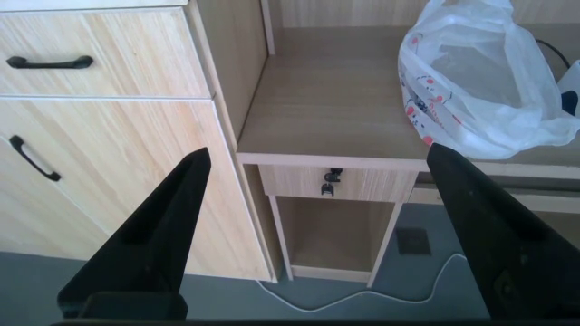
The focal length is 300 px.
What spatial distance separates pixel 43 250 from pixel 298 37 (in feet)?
3.333

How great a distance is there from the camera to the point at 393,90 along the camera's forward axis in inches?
21.81

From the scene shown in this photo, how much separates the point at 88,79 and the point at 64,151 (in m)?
0.200

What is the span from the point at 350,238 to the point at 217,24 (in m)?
0.741

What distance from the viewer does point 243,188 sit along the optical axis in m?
0.559

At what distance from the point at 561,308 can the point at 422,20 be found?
0.559 metres

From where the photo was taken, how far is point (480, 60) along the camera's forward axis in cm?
54.4

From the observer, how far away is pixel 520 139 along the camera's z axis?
0.369 metres

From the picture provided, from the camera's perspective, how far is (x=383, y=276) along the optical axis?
0.979 meters

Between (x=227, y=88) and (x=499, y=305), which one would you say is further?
(x=227, y=88)

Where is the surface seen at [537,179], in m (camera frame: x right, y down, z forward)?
(0.422, 0.019, 0.503)

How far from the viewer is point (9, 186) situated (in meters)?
0.640

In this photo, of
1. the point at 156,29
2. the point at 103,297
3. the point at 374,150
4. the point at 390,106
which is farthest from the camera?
the point at 390,106

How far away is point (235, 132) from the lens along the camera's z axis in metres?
0.481

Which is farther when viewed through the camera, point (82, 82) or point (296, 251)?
point (296, 251)

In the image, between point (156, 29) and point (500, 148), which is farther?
point (500, 148)

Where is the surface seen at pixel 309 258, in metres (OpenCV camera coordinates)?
(0.055, 0.277, 0.905)

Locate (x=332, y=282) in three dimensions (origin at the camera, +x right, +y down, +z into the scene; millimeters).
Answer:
(133, 378, 971)

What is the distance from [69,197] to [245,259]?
43.7cm

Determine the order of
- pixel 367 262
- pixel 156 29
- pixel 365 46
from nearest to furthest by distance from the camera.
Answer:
pixel 156 29 < pixel 365 46 < pixel 367 262

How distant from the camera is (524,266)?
0.252ft

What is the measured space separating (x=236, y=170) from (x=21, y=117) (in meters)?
0.353

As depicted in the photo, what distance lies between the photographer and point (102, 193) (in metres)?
0.618
